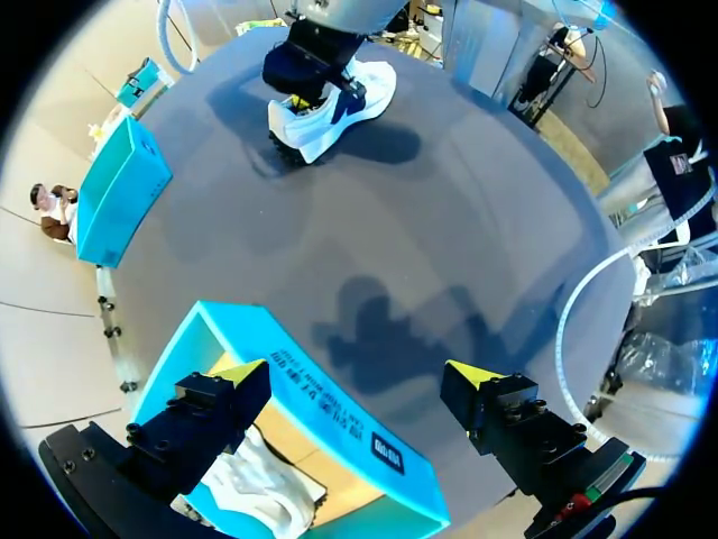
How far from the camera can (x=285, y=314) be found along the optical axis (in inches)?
12.98

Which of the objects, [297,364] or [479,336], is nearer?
[297,364]

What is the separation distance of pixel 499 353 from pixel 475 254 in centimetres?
15.6

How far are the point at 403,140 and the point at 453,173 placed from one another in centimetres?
10.4

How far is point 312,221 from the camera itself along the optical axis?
348mm

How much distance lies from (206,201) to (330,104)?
286 mm

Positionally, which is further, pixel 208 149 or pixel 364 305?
pixel 208 149

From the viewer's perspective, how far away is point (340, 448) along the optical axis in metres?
0.18

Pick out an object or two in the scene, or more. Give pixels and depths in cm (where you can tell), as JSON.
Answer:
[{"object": "blue box", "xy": [118, 191]}, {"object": "shoe", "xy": [338, 112], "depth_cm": 31.0}]

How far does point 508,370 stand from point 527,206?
0.916ft

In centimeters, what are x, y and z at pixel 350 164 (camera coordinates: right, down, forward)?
(-1.1, -18.1, 36.0)

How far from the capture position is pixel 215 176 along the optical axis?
0.38 meters

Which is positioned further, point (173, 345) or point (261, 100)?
point (261, 100)

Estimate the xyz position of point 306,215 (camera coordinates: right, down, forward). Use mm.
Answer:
(-77, -92, 351)

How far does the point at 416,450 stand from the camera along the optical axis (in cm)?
28.2

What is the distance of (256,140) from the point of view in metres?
0.39

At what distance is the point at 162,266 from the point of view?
0.36 metres

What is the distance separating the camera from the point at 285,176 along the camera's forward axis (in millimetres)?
366
